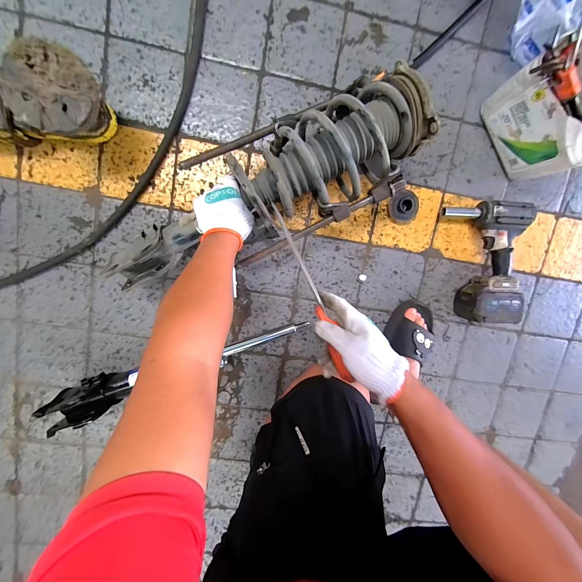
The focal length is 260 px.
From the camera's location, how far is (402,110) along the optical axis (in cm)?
43.6

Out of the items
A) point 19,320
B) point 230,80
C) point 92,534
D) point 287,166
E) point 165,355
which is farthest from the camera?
point 19,320

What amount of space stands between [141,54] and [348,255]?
23.65 inches

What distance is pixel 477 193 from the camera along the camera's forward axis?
628 mm

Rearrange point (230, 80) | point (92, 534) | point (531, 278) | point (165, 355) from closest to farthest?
point (92, 534)
point (165, 355)
point (230, 80)
point (531, 278)

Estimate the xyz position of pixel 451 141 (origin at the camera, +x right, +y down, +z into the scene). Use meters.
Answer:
(0.377, -0.351, 0.603)

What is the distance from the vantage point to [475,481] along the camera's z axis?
0.857 ft

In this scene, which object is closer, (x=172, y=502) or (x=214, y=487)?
(x=172, y=502)

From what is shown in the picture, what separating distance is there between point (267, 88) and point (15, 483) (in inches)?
45.41

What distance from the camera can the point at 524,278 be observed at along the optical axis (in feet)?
2.186

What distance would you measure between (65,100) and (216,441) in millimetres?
768

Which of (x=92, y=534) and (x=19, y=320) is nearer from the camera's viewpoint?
(x=92, y=534)

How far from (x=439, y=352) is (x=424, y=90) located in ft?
1.895

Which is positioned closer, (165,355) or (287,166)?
(165,355)

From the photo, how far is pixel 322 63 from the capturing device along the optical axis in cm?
55.2

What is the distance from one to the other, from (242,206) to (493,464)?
49.2cm

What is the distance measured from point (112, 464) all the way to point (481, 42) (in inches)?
38.60

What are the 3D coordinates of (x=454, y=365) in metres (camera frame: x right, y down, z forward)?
(0.435, 0.198, 0.684)

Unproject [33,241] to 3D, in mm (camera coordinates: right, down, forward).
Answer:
(-565, -109, 563)

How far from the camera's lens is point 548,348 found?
69.4cm

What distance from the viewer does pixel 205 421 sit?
0.789ft

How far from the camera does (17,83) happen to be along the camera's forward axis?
39.2 cm

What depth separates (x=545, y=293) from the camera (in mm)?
672
